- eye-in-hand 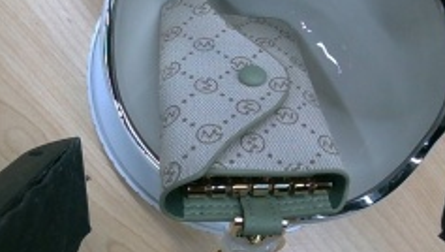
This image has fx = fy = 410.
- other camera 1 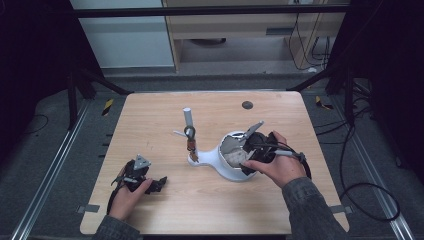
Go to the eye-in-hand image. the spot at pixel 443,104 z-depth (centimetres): 14.0
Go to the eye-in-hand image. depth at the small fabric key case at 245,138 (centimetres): 13.5
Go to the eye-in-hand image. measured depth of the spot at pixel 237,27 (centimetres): 18.4
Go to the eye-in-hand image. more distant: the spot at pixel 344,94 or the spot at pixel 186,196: spot at pixel 344,94
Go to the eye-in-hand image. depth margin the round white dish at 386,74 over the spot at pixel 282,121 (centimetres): 2.6
